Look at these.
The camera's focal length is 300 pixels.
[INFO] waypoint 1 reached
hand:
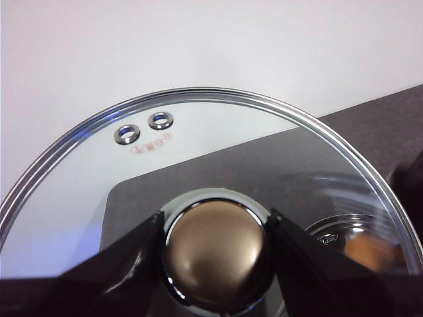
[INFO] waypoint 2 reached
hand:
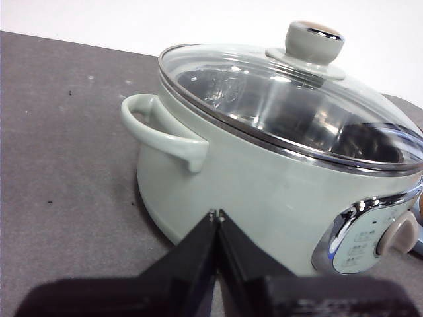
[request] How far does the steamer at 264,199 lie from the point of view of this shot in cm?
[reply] 19 cm
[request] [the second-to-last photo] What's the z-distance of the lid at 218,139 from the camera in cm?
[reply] 77 cm
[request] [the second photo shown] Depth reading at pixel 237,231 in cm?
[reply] 11 cm
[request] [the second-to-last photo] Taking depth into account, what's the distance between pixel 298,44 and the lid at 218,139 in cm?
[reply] 31 cm
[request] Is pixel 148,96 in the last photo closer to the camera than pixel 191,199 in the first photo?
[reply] No
